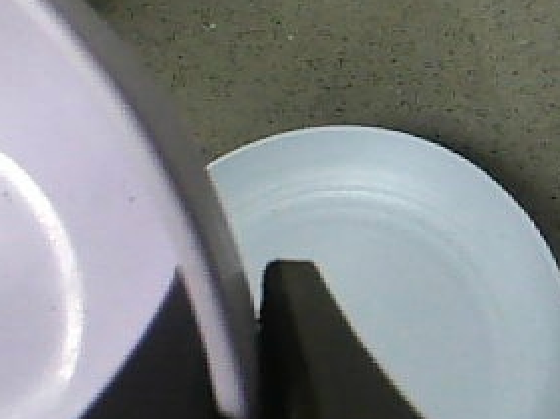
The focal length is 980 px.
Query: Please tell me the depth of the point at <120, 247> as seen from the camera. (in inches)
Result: 5.5 inches
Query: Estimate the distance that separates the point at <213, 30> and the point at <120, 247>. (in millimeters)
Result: 441 millimeters
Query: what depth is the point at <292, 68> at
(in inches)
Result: 20.9 inches
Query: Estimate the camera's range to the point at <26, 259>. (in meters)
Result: 0.153 meters
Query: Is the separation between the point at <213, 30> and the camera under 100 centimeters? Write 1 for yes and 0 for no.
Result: 1
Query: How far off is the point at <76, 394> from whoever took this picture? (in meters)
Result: 0.153 meters
